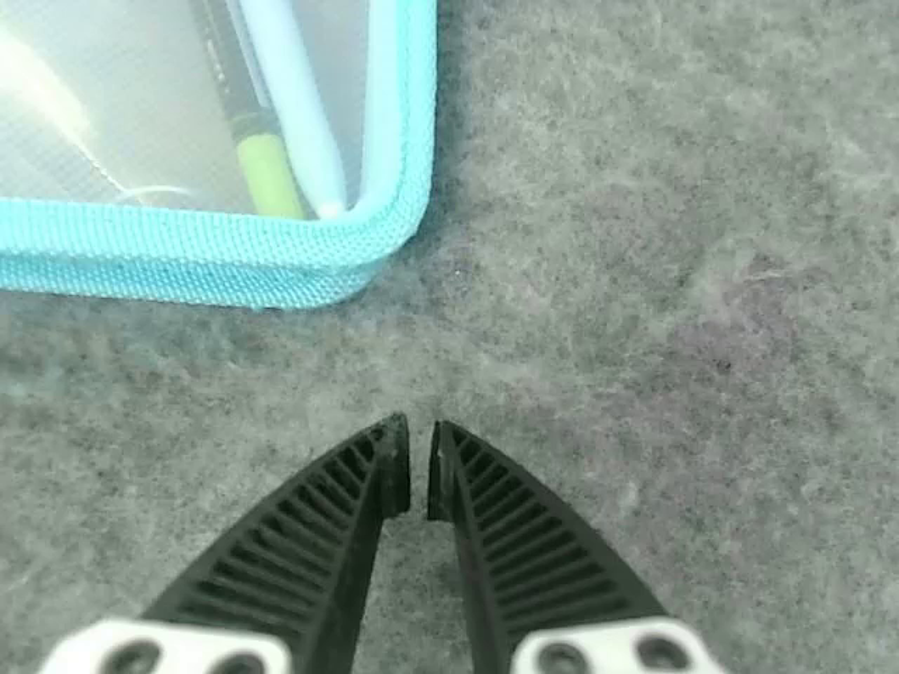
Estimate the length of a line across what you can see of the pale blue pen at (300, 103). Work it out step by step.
Actual size: about 1.1 cm
Edge pixels: (275, 112), (319, 98)
Size in the image = sqrt((319 - 275)^2 + (112 - 98)^2) = 46 px
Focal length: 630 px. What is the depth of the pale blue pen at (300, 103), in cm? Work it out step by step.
Distance = focal length * actual size / size in the image = 630 * 1.1 / 46 = 15.1 cm
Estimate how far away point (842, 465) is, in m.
0.153
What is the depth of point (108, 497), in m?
0.136
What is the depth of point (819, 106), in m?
0.170
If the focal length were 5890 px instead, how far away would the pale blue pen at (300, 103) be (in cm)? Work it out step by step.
Distance = focal length * actual size / size in the image = 5890 * 1.1 / 46 = 140.8 cm
